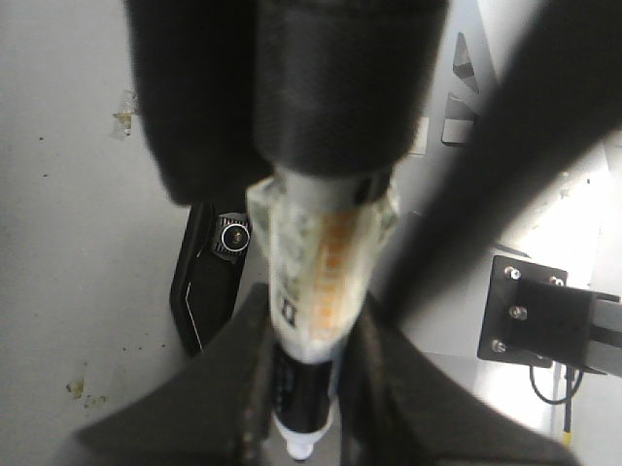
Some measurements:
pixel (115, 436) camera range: 2 inches.
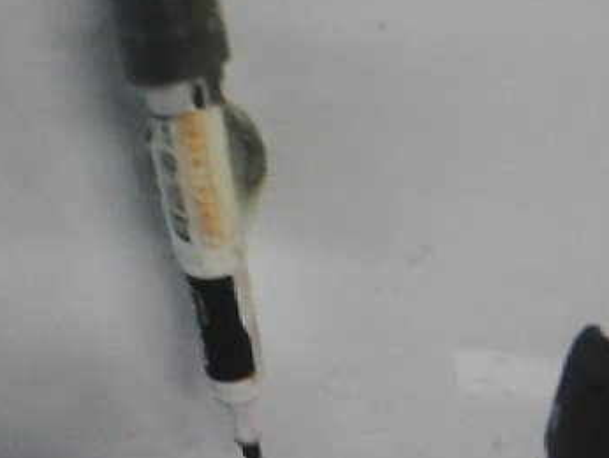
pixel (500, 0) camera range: 8 inches.
